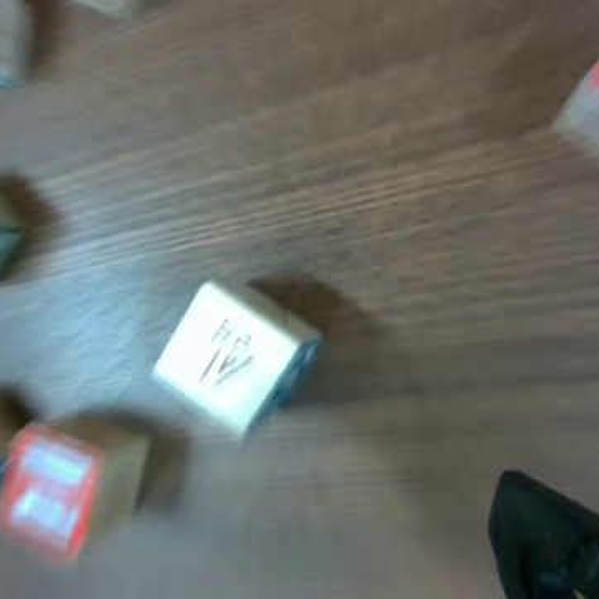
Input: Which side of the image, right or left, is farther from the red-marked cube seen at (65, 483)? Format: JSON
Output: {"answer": "right"}
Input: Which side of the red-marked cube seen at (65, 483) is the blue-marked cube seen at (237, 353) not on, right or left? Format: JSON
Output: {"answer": "left"}
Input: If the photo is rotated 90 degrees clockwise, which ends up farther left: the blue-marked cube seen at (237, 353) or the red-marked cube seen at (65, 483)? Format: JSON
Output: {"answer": "the red-marked cube"}
